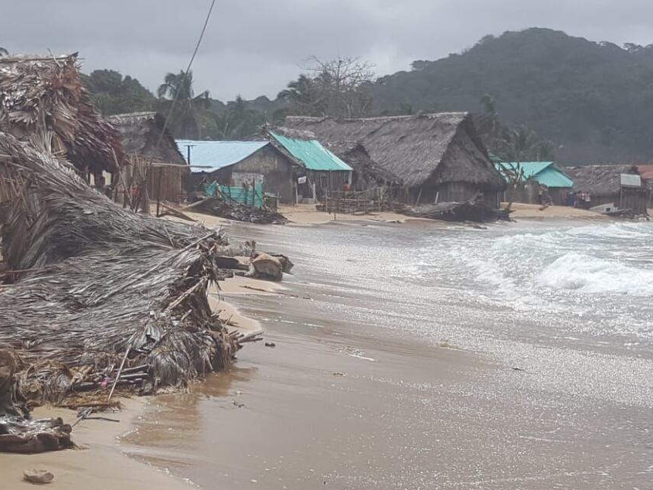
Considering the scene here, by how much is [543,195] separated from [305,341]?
50.0m

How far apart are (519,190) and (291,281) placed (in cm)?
4488

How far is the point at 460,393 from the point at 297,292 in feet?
16.8

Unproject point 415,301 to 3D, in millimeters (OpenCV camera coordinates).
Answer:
(1175, 751, 11009)

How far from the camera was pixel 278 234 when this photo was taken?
72.0ft

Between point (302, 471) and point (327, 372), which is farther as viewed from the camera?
point (327, 372)

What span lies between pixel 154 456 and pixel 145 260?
2.59 m

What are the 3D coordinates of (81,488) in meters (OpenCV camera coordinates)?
(-0.97, 0.96, 3.29)

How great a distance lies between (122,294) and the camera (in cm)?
571

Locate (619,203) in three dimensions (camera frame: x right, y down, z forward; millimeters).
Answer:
(19508, -2754, 55511)

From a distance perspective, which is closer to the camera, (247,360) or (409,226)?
(247,360)

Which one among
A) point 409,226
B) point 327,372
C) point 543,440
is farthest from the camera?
point 409,226

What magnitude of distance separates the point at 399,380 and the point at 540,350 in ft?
7.60

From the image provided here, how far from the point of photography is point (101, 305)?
558 centimetres

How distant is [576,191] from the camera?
57.4 m

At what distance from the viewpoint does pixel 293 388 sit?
5477mm

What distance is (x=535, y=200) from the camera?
180ft

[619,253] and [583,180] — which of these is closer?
[619,253]

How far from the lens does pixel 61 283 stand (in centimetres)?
581

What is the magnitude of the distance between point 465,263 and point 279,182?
1763 centimetres

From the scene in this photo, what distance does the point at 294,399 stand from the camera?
5184 mm

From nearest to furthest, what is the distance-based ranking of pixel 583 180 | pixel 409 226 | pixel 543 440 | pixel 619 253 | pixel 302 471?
pixel 302 471
pixel 543 440
pixel 619 253
pixel 409 226
pixel 583 180

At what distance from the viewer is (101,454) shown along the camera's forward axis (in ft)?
12.2
